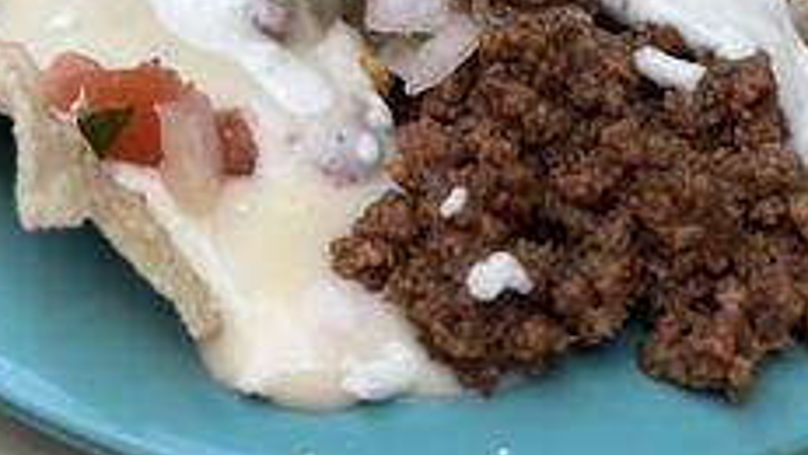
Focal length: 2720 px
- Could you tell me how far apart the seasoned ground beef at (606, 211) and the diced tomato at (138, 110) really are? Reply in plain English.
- Straight line: 2.5 in.
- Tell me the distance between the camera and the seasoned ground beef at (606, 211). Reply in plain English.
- Somewhere near 13.9 in.
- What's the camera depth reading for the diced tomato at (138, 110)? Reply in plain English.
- Maybe 14.1 in.
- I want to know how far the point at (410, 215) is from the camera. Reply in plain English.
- Its depth is about 13.8 in.
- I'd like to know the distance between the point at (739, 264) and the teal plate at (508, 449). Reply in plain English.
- Roughly 1.6 in in a straight line.
